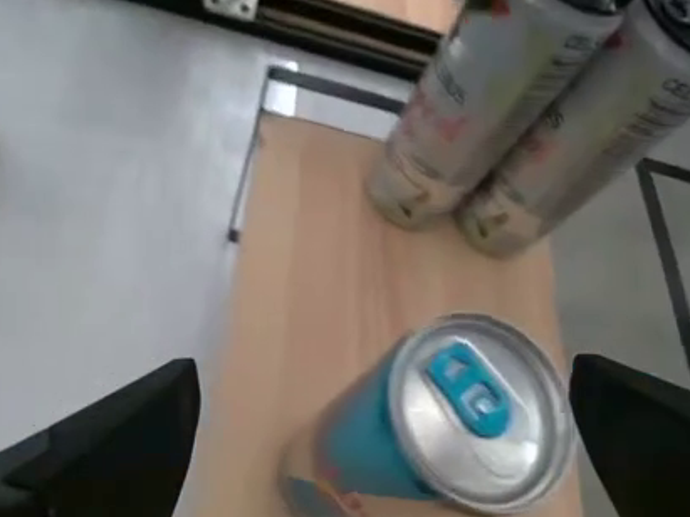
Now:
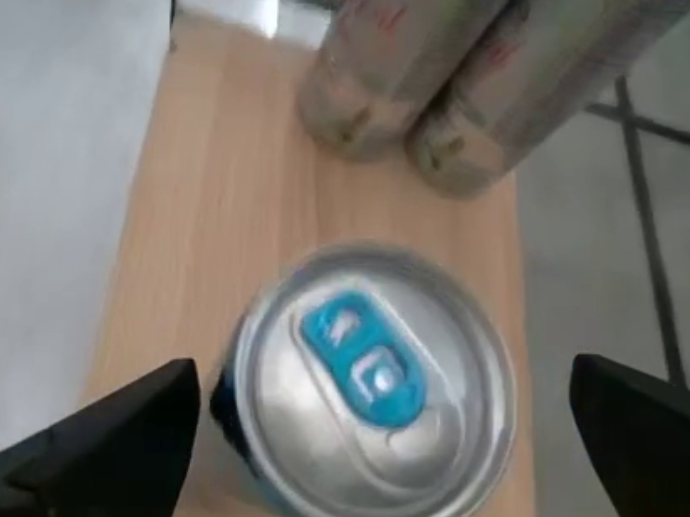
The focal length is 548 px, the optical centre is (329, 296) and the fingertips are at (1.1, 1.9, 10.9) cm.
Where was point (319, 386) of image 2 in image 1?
[443, 409]
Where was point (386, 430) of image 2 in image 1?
[489, 438]
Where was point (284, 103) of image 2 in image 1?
[354, 185]
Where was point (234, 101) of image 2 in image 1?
[313, 187]
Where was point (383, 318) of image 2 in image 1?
[479, 364]
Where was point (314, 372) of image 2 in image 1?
[438, 399]
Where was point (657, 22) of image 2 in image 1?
[670, 122]
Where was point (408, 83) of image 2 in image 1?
[462, 173]
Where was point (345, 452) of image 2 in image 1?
[464, 452]
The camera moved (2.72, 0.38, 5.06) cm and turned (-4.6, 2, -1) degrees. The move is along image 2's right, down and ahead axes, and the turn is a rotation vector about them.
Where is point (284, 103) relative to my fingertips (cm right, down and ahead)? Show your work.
In image 1: (354, 185)
Lens distortion: small
Without the rotation = (354, 185) rotated by (4.6, -2, 1) degrees = (338, 139)
Parallax in x = 338 - 284 = 54 px
Pixels from centre = 338 - 329 = 9 px
Depth = (focal length × move right - pixels from centre × move ahead) / parallax = (548 × 2.72 - 9 × 5.06) / 54 = (1490.56 - 45.54) / 54 = 1445.02 / 54 = 26.8 cm
Right of the camera = (x - centre x) × depth / focal length = (284 - 329) × 26.8 / 548 = -2.2 cm
Down from the camera = (y - centre y) × depth / focal length = (103 - 296) × 26.8 / 548 = -9.4 cm
From the fingertips = (right, down, depth) - fingertips = (-2.2, -9.4, 26.8) - (1.1, 1.9, 10.9) = (-3.3, -11.3, 15.9) cm
Would closing now pinch that exact spot? no
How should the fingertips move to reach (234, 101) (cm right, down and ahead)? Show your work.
In image 1: (313, 187)
Lens distortion: small
Without the rotation = (313, 187) rotated by (4.6, -2, 1) degrees = (296, 140)
Parallax in x = 296 - 234 = 62 px
Pixels from centre = 296 - 329 = -33 px
Depth = (focal length × move right - pixels from centre × move ahead) / parallax = (548 × 2.72 - (-33) × 5.06) / 62 = (1490.56 - (-166.98)) / 62 = 1657.54 / 62 = 26.7 cm
Right of the camera = (x - centre x) × depth / focal length = (234 - 329) × 26.7 / 548 = -4.6 cm
Down from the camera = (y - centre y) × depth / focal length = (101 - 296) × 26.7 / 548 = -9.5 cm
From the fingertips = (right, down, depth) - fingertips = (-4.6, -9.5, 26.7) - (1.1, 1.9, 10.9) = (-5.7, -11.4, 15.8) cm
Would closing now pinch that exact spot? no
